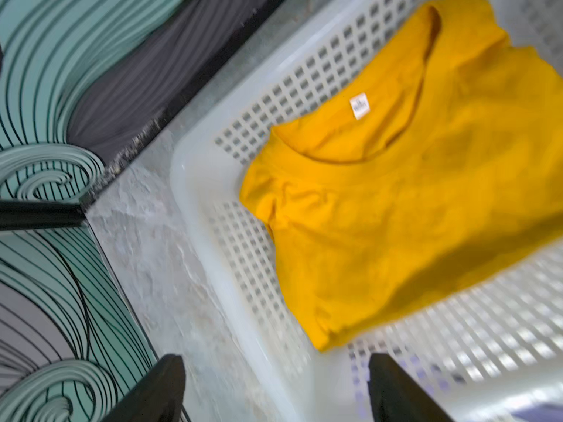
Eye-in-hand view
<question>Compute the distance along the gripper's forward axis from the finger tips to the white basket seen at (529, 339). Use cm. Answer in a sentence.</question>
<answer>Along where the gripper points, the separation between its tips and the white basket is 4.8 cm.</answer>
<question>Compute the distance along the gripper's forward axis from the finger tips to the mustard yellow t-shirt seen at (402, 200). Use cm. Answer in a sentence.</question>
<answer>Along where the gripper points, the separation between its tips and the mustard yellow t-shirt is 15.2 cm.</answer>
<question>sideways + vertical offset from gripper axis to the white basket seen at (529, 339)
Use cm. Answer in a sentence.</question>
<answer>It's 16.4 cm to the right and 4.7 cm down in the gripper's frame.</answer>
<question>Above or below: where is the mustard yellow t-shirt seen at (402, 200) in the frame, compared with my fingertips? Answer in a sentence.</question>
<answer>In the frame, the mustard yellow t-shirt seen at (402, 200) is above the fingertips.</answer>
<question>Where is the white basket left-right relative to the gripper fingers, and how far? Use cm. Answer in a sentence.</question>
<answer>To be in line with the white basket, the fingertips should slide 16.4 cm to the right.</answer>
